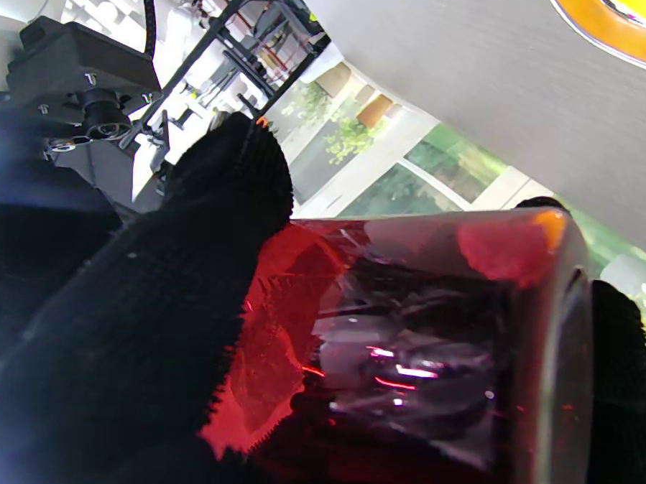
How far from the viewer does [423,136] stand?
0.723 m

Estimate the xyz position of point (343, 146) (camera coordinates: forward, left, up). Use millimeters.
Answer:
(866, -46, 206)

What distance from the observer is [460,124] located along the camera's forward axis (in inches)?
24.14

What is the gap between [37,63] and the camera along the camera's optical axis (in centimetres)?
16.4

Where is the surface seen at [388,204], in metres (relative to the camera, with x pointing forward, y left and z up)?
(0.700, -0.118, 0.066)

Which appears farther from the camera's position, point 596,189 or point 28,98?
point 596,189

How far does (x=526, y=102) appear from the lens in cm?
39.3

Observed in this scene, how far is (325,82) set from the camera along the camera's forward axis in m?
1.000

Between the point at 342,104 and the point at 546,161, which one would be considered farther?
the point at 342,104

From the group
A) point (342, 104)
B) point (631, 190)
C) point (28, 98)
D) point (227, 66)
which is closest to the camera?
point (28, 98)

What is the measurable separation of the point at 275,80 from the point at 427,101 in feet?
5.305

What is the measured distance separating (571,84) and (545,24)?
0.055 meters

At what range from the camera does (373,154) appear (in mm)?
791

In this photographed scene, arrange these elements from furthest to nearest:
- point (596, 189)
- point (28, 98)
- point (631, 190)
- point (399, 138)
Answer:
point (399, 138) → point (596, 189) → point (631, 190) → point (28, 98)

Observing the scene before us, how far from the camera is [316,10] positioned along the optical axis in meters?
0.804

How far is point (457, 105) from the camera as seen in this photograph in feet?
1.855

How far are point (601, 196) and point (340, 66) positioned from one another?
73.3 cm

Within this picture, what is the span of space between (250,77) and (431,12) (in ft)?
5.937

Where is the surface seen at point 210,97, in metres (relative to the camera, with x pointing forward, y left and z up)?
(2.139, 0.570, 0.743)

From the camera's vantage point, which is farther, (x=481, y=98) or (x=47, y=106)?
(x=481, y=98)

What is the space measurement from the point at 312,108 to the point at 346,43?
0.208m

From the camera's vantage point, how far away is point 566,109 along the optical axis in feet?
1.130

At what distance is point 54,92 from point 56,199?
45mm
